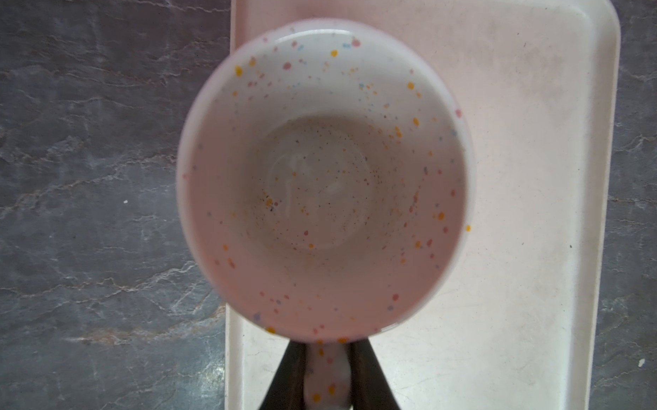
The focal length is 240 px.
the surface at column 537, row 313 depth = 0.188 metres.
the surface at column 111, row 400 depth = 0.160 metres.
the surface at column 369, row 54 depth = 0.073 metres.
